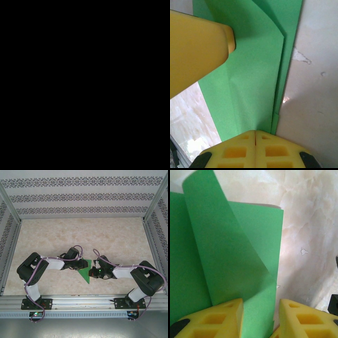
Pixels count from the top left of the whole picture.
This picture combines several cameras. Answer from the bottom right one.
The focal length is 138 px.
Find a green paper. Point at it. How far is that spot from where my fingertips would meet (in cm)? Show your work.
Where the fingertips would meet: at (260, 305), depth ≈ 9.4 cm
Green paper: at (174, 261), depth ≈ 5.8 cm
Ahead = object depth - fingertip depth = 5.8 - 9.4 = -3.6 cm
Right of the fingertips ≈ -3.7 cm
Down from the fingertips ≈ -3.2 cm
Distance = √(ahead² + right² + down²) = √((-3.6)² + (-3.7)² + (-3.2)²) = 6.1 cm
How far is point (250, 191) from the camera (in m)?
0.084
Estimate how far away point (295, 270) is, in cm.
14.3
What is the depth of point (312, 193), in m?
0.137
